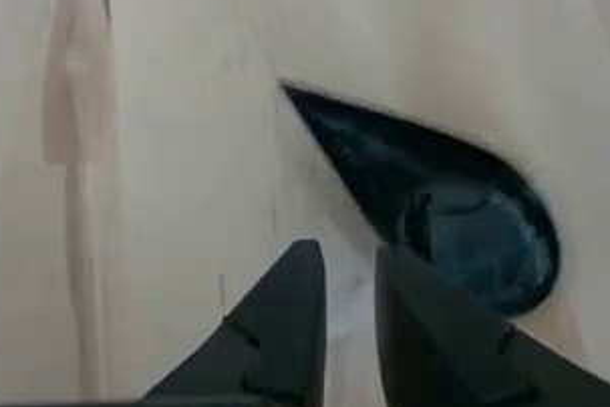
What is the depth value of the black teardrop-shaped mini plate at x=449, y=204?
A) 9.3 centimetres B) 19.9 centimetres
B)
